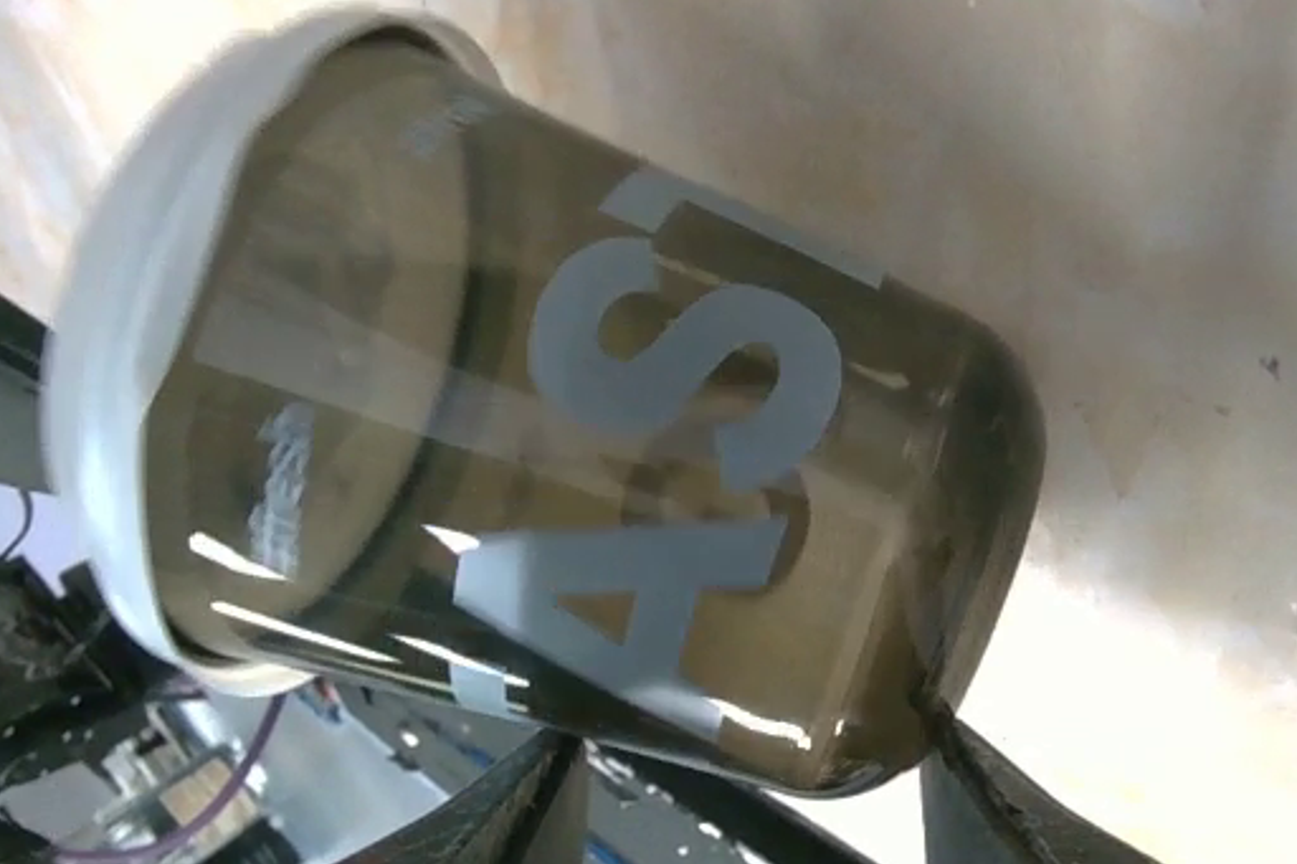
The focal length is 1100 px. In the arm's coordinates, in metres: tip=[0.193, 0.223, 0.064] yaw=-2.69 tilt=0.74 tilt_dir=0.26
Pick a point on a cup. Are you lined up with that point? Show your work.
Cup: pixel (523, 444)
Spot straight below the gripper: (975, 554)
Gap right in the picture ≈ -0.012 m
Gap up in the picture ≈ 0.053 m
Picture right, in the arm's axes = (cos(yaw), sin(yaw)) = (cos(-2.69), sin(-2.69)) = (-0.900, -0.436)
Picture up, in the arm's axes = (-sin(yaw), cos(yaw)) = (0.436, -0.900)
Move = gap right · picture right + gap up · picture up = -0.012 · (-0.900, -0.436) + 0.053 · (0.436, -0.900) = (0.034, -0.042) m
Target = tip + move = (0.193, 0.223) + (0.034, -0.042) = (0.227, 0.181) m
Distance to move = √(0.034² + (-0.042)²) = 0.054 m
Lined up (within 0.02 m)? 0.054 ≥ 0.02, so no
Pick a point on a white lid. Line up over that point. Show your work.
White lid: pixel (143, 254)
Spot straight below the gripper: (975, 554)
Gap right in the picture ≈ -0.046 m
Gap up in the picture ≈ 0.068 m
Picture right, in the arm's axes = (cos(yaw), sin(yaw)) = (cos(-2.69), sin(-2.69)) = (-0.900, -0.436)
Picture up, in the arm's axes = (-sin(yaw), cos(yaw)) = (0.436, -0.900)
Move = gap right · picture right + gap up · picture up = -0.046 · (-0.900, -0.436) + 0.068 · (0.436, -0.900) = (0.071, -0.041) m
Target = tip + move = (0.193, 0.223) + (0.071, -0.041) = (0.264, 0.182) m
Distance to move = √(0.071² + (-0.041)²) = 0.082 m
Lined up before moving (within 0.02 m)? 0.082 ≥ 0.02, so no
